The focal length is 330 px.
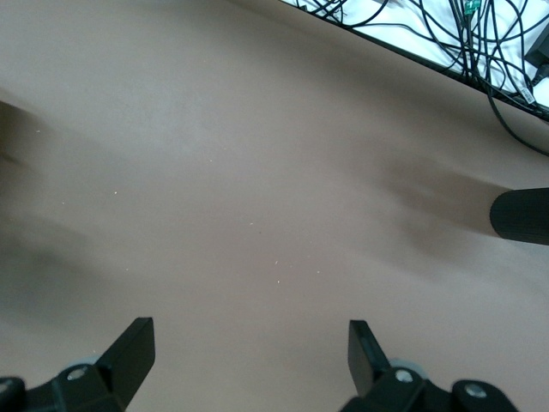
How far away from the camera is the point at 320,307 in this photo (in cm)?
62.9

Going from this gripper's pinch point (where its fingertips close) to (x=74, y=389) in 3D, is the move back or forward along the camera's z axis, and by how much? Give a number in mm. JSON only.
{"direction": "back", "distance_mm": 65}

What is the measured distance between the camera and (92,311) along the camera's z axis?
629 mm

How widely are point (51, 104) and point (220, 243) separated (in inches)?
16.37

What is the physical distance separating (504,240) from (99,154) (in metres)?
0.788

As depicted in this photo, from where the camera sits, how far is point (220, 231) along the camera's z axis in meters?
0.627

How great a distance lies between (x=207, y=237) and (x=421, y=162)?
429 millimetres

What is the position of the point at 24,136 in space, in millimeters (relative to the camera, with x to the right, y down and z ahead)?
(-479, -134, 624)

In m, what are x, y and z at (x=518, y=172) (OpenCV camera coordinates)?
(0.461, -0.067, 0.627)

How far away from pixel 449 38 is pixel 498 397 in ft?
2.300

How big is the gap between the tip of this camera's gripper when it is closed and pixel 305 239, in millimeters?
468

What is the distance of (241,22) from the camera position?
2.044 feet

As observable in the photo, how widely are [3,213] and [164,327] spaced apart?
37.5 centimetres

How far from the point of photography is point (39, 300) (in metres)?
0.629

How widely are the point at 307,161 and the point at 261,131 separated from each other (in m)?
0.104

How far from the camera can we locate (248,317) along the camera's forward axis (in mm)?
629

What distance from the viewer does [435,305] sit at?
24.78 inches

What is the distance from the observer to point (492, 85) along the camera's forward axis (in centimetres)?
62.3

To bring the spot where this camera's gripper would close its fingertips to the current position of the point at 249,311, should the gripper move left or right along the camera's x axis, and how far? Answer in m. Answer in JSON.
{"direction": "left", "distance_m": 0.041}

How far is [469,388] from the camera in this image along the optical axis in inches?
3.81

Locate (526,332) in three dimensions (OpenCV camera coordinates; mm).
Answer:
(478, 240, 630)

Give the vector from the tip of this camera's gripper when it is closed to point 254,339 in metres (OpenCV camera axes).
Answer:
(-0.031, 0.192, 0.466)
